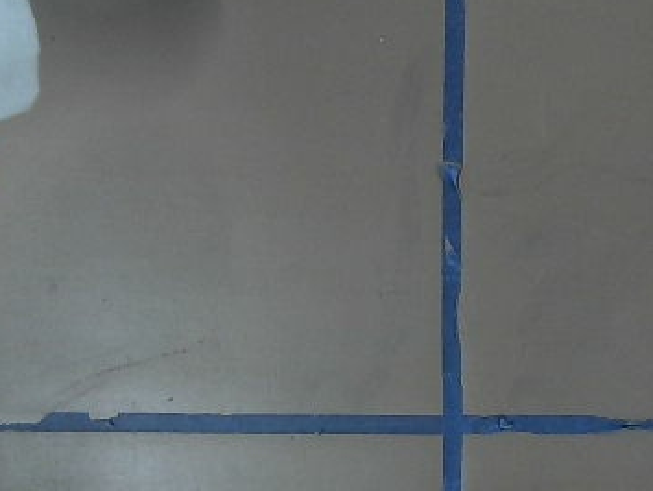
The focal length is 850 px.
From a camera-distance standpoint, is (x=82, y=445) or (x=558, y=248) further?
(x=82, y=445)

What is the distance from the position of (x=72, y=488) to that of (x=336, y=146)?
22.7 cm

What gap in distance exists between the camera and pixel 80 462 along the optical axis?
45.7cm

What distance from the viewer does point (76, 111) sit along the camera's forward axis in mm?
447

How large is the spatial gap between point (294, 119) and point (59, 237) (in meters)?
0.135

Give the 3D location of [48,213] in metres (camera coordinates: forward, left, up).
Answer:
(0.451, 0.141, 0.016)

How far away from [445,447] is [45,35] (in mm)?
291

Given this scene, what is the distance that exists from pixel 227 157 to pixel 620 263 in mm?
206

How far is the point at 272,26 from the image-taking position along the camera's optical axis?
1.422ft

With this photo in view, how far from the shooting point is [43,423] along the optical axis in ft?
1.504

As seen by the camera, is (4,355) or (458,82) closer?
(458,82)

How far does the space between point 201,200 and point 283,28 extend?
9.5 centimetres

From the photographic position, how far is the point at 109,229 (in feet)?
1.471

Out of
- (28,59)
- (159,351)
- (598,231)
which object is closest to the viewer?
(28,59)

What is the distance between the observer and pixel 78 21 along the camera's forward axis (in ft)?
1.456

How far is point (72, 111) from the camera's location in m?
0.447

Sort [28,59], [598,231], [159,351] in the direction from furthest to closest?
[159,351] > [598,231] > [28,59]

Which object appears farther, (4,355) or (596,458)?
(4,355)

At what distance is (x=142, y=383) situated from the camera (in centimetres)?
45.1

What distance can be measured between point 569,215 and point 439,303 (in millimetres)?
79

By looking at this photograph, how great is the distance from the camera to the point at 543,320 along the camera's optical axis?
426mm

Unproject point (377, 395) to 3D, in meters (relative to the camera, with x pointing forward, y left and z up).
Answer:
(0.438, -0.026, -0.078)

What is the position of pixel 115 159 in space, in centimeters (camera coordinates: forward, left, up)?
(44.6, 10.6, 4.3)
